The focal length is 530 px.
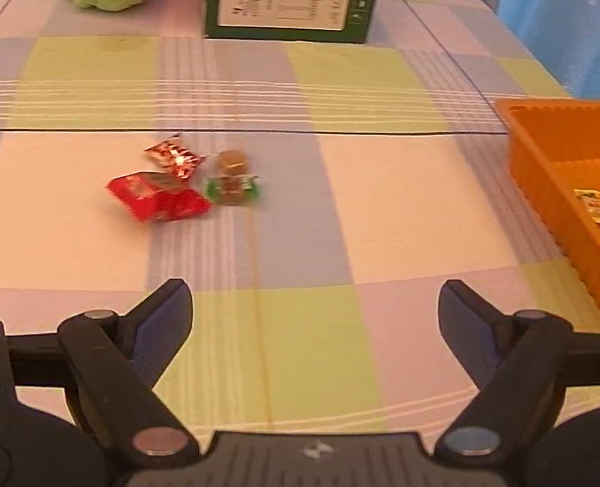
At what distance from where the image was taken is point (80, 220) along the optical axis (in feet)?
1.271

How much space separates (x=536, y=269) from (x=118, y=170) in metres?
0.362

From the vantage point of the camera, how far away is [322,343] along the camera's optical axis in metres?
0.354

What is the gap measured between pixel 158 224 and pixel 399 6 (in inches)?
21.59

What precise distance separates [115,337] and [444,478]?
6.9 centimetres

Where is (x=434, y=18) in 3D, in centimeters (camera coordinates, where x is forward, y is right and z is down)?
(73.9, 20.5, -33.7)

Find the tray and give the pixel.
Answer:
[539,151]

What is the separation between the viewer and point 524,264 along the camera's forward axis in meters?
0.425

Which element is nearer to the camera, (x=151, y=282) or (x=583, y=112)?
(x=151, y=282)

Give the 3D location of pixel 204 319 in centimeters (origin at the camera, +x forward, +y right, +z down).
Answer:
(35.2, -6.4, 5.2)

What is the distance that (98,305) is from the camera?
1.129 feet

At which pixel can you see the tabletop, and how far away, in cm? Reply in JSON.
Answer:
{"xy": [403, 151], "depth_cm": 50.2}

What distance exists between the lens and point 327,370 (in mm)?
341

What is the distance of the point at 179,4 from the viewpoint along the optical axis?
0.641 meters

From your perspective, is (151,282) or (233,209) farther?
(233,209)

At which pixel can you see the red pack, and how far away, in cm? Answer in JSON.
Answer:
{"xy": [157, 201], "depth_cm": 36.7}

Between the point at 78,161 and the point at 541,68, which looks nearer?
the point at 78,161

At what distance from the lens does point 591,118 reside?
50.7 centimetres

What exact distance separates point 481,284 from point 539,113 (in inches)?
7.94

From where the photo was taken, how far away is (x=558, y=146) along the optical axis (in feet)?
1.684
